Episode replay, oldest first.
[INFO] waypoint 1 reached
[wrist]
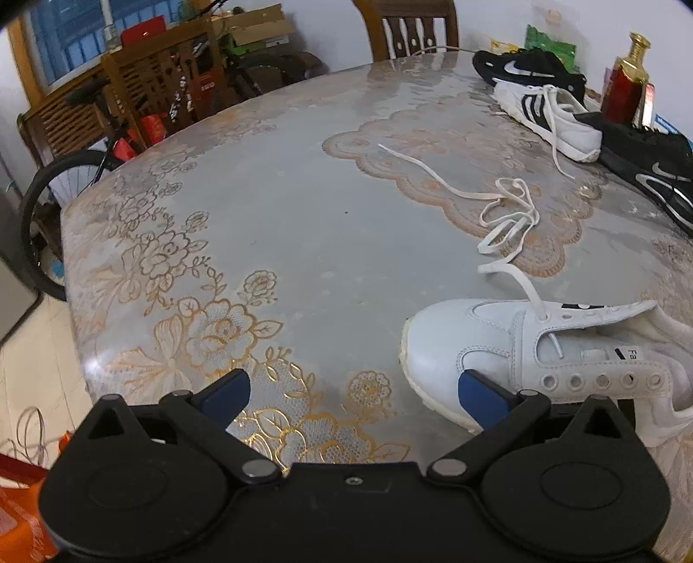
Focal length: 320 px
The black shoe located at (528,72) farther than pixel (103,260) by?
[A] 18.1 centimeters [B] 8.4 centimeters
A
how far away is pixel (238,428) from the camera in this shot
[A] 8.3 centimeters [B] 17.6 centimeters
B
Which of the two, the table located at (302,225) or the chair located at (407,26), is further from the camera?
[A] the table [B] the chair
B
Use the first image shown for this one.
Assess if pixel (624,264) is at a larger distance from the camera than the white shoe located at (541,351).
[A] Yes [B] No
A
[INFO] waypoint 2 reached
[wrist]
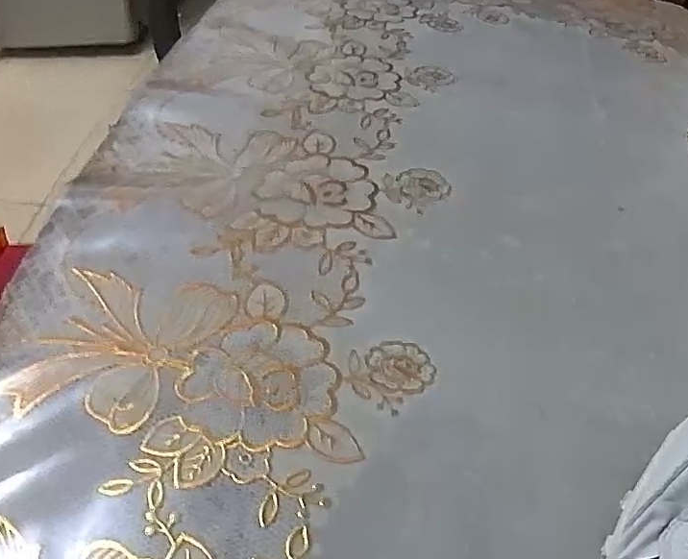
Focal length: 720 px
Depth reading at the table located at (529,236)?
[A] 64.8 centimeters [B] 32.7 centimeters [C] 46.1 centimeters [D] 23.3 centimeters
B
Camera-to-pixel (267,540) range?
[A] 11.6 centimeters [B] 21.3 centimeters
B
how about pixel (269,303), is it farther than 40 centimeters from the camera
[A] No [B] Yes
A
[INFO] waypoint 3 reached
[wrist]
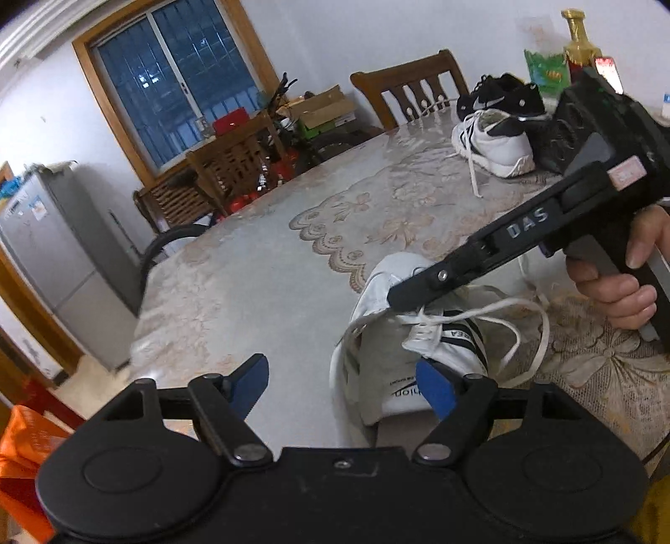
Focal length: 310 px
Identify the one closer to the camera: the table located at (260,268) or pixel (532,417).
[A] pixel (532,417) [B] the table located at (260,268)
A
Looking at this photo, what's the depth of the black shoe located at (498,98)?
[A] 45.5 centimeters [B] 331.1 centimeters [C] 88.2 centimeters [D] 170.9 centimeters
A
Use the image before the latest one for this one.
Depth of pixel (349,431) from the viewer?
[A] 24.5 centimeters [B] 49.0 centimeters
A
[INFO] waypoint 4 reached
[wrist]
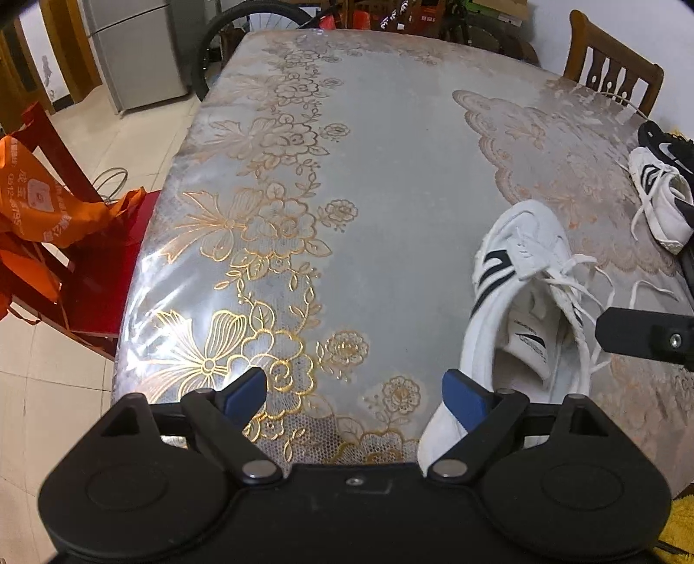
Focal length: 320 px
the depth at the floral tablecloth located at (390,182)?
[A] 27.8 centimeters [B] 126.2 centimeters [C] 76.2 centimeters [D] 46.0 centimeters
A
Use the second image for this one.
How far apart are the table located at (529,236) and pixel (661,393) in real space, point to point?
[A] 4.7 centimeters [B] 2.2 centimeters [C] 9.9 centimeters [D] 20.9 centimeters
C
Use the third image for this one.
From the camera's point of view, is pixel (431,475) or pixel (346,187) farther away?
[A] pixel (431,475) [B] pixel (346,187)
B
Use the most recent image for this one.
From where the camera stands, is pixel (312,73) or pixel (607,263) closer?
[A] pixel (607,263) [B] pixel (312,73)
A
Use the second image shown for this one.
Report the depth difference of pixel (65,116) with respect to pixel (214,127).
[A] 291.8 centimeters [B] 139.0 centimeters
B
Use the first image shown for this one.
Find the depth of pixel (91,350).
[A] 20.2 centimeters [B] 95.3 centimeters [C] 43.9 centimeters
A
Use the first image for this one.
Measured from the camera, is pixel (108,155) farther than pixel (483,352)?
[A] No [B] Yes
B
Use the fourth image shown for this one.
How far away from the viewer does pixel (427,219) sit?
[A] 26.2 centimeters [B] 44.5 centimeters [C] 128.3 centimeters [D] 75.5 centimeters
A
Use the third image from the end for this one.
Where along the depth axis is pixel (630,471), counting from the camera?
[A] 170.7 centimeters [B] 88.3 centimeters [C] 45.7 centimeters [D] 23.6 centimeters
D
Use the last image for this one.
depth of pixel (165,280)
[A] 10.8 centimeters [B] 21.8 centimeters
B
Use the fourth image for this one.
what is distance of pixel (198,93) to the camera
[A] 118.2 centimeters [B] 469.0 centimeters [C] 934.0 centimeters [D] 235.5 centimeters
A
